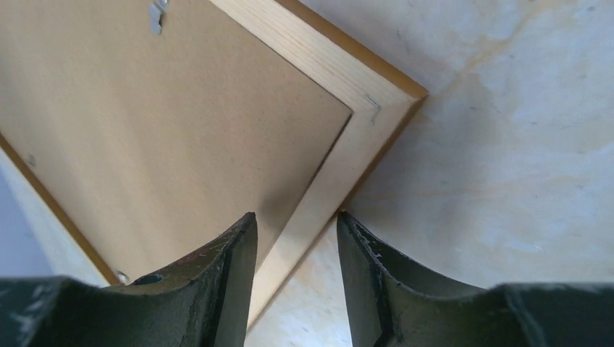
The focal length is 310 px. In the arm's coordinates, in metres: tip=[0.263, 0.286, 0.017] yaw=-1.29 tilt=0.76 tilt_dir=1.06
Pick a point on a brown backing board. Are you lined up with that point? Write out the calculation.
Brown backing board: pixel (175, 129)
Spot straight below the gripper: (304, 214)
Offset right in the image ≈ -0.091 m
Offset up in the image ≈ 0.030 m
Image right, in the arm's axes = (cos(yaw), sin(yaw)) = (cos(-1.29), sin(-1.29)) = (0.277, -0.961)
Image up, in the arm's axes = (-sin(yaw), cos(yaw)) = (0.961, 0.277)
Move = offset right × image right + offset up × image up = -0.091 × (0.277, -0.961) + 0.030 × (0.961, 0.277) = (0.004, 0.096) m
New position = tip + move = (0.263, 0.286) + (0.004, 0.096) = (0.267, 0.382) m
Length of the move = √(0.004² + 0.096²) = 0.096 m
Lined up (within 0.02 m)? 0.096 ≥ 0.02, so no
